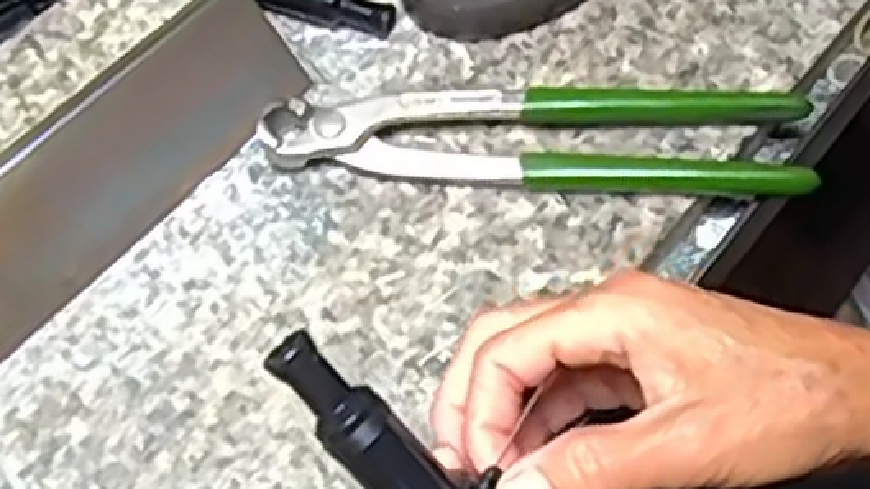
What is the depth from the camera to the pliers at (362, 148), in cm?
42.9
